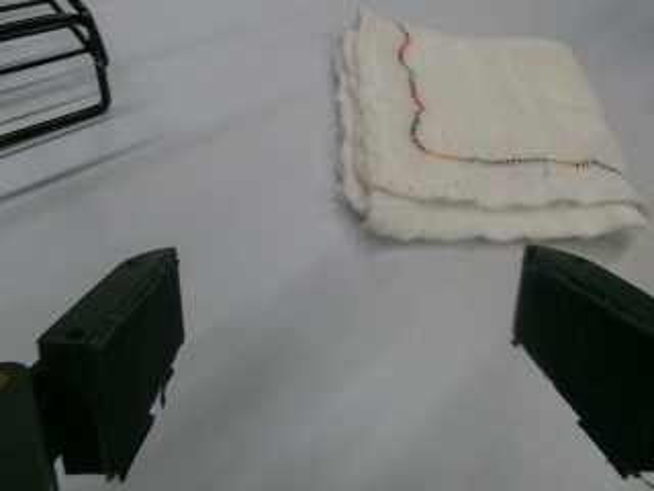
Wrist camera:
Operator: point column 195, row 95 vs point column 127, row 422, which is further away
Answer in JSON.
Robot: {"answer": "point column 195, row 95"}
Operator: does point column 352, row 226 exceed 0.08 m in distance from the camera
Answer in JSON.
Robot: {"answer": true}
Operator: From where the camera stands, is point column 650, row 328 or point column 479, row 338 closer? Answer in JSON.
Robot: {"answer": "point column 650, row 328"}
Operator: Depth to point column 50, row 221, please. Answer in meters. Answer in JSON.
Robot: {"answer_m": 0.157}
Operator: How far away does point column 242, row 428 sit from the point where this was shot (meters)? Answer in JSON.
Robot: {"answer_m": 0.133}
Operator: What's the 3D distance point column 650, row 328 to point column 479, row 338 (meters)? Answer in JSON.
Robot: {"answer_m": 0.105}
